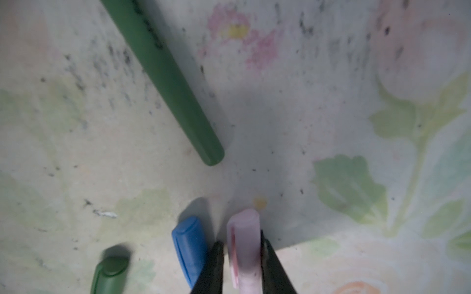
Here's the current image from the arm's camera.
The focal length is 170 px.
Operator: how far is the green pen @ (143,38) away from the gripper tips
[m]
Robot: 0.10m
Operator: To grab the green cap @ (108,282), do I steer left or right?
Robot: left
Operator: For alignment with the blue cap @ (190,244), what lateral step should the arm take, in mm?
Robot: left by 23mm
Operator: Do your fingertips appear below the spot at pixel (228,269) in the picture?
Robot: no
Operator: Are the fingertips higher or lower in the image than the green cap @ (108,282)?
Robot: higher
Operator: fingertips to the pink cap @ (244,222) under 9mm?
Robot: no
